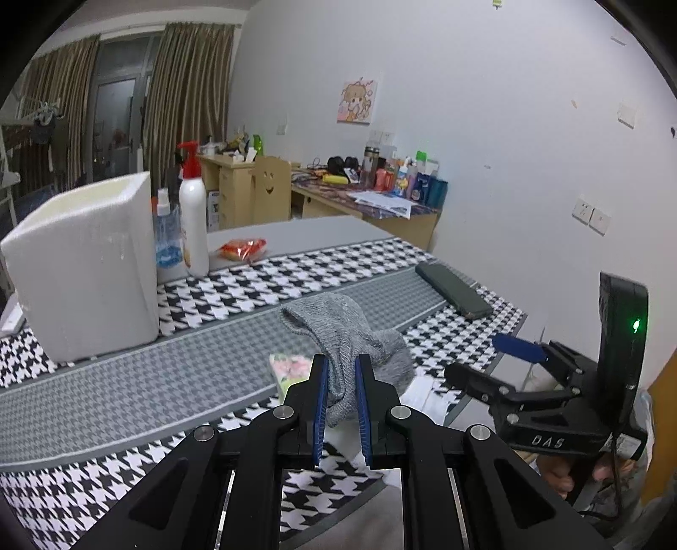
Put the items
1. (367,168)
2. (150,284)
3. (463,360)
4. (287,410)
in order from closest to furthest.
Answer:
(287,410) → (150,284) → (463,360) → (367,168)

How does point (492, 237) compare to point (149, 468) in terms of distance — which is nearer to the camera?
point (149, 468)

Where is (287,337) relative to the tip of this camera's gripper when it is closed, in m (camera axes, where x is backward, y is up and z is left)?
(-0.157, -0.013, 0.060)

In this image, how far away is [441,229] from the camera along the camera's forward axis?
120.8 centimetres

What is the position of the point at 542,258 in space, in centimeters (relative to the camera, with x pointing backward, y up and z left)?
(-86.2, 15.6, -86.5)

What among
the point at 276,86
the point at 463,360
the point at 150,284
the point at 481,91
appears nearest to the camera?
the point at 150,284

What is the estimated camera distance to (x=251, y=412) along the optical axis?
201 mm

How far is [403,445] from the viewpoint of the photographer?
67 millimetres

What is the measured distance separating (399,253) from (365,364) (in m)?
0.473

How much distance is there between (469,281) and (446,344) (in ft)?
0.784

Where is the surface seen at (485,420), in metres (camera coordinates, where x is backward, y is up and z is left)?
(-0.223, -0.134, -0.154)

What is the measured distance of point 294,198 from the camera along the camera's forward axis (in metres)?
1.167

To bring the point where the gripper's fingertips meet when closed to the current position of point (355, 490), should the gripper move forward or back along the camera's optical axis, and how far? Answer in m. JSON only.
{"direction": "forward", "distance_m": 0.027}

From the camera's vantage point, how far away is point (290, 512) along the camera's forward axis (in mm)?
133

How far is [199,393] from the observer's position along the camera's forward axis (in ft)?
0.663

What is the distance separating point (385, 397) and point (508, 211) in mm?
1173

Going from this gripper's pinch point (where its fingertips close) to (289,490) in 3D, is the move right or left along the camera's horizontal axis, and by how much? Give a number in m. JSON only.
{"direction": "left", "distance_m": 0.037}

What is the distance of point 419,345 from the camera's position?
1.026ft

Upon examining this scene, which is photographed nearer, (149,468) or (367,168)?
(149,468)

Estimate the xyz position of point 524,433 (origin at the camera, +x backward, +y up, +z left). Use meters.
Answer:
(-0.095, -0.071, -0.095)

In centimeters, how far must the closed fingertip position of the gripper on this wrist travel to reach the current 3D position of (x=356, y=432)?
9.9

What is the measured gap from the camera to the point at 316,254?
0.478 metres

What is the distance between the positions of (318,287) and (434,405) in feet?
0.764

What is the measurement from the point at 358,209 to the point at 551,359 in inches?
29.35

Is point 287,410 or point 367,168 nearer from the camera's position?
point 287,410

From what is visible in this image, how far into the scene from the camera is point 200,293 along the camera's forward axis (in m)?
0.322

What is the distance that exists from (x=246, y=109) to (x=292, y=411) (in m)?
3.336
